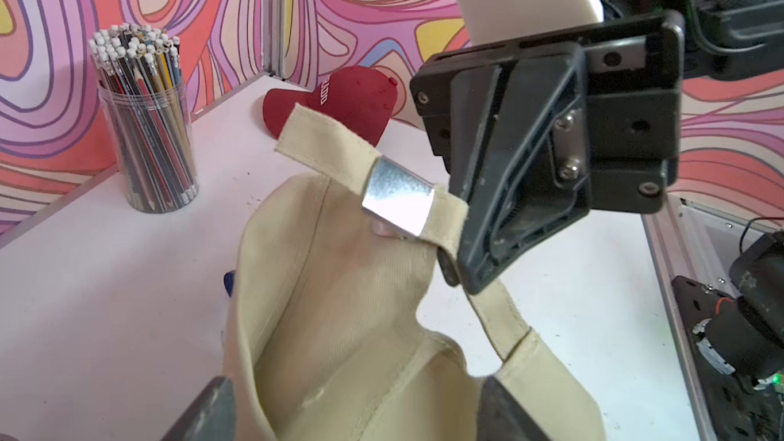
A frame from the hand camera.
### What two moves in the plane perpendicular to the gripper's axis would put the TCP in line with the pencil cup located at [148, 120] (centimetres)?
Left: 21.1 centimetres, down: 4.1 centimetres.

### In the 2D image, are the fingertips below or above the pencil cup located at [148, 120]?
Below.

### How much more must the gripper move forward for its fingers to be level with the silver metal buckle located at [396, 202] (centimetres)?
4.2 centimetres.

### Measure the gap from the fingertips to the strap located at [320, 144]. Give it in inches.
2.6 inches.

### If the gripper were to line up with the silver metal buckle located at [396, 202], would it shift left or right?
Right.

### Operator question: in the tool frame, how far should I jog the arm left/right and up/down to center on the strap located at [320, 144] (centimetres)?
Left: 0.9 centimetres, up: 4.4 centimetres.

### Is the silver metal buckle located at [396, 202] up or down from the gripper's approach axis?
Up.

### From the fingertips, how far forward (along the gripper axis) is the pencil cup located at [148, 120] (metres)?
0.322 metres.

